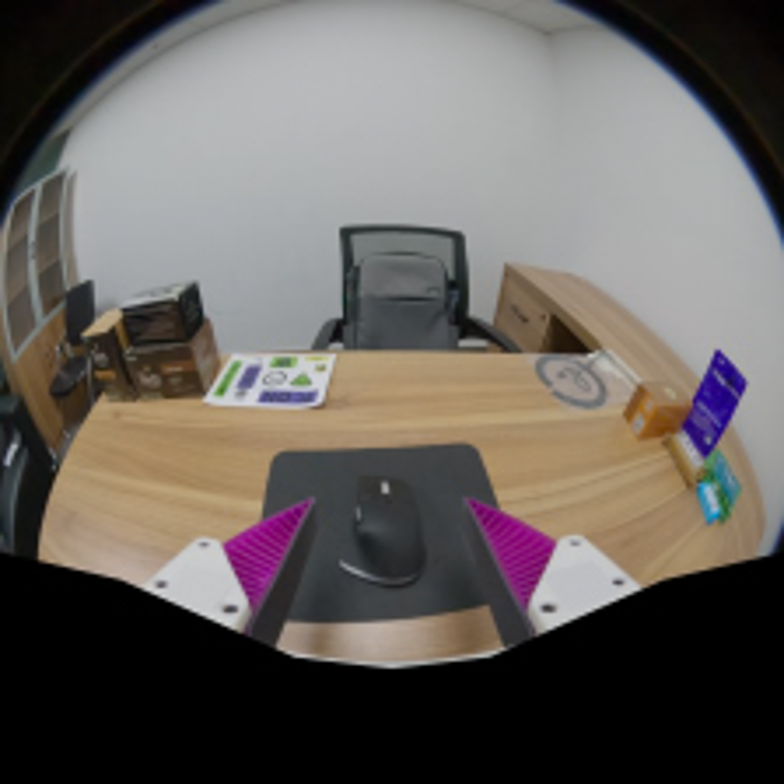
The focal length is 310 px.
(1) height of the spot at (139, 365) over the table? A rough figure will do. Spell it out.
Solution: Seven centimetres.
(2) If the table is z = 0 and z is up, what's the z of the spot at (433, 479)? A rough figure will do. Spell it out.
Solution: Zero centimetres.
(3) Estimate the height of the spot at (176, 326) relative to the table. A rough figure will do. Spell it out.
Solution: Thirteen centimetres.
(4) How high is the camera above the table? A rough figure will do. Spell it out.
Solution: Twenty-nine centimetres.
